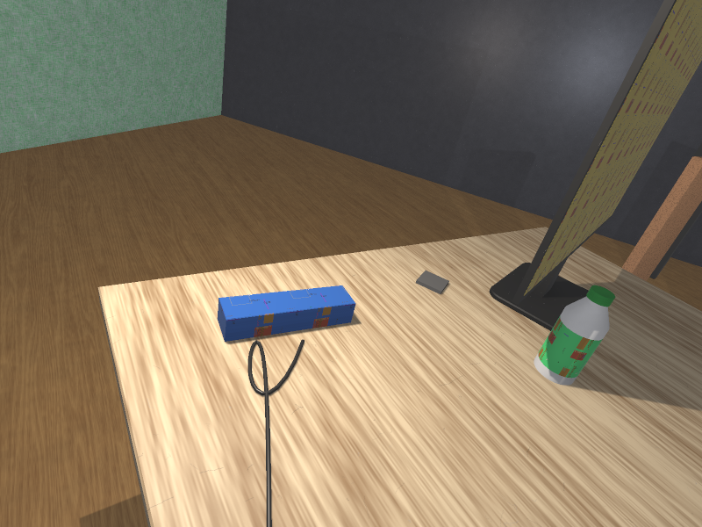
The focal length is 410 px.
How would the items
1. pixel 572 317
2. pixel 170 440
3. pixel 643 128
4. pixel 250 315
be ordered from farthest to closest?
pixel 643 128 → pixel 572 317 → pixel 250 315 → pixel 170 440

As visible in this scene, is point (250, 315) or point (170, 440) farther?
point (250, 315)

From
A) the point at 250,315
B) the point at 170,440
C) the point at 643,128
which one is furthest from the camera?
the point at 643,128

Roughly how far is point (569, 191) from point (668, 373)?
1.425 feet

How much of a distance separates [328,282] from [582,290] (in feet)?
1.75

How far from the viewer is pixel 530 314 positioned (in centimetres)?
71.0

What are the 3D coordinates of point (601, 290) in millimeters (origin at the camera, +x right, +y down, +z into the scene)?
(329, 35, 537)

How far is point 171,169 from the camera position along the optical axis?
264.1cm

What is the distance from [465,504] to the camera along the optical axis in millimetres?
395

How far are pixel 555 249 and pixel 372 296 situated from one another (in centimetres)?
27.9

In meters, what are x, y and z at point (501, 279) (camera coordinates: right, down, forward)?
(0.294, 0.032, 0.798)

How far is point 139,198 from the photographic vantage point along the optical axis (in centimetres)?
219.9

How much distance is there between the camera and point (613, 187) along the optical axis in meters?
0.69

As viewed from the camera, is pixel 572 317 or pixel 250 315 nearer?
pixel 250 315

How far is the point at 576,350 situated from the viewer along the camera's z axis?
0.55m

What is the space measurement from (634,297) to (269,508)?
0.88m

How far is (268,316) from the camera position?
1.708 ft

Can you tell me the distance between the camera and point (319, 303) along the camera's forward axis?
56.1 cm

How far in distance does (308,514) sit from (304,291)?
0.940ft

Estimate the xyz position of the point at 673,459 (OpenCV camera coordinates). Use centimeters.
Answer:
(39.7, 24.1, 50.3)

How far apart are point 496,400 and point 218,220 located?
1930mm

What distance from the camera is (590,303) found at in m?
0.54
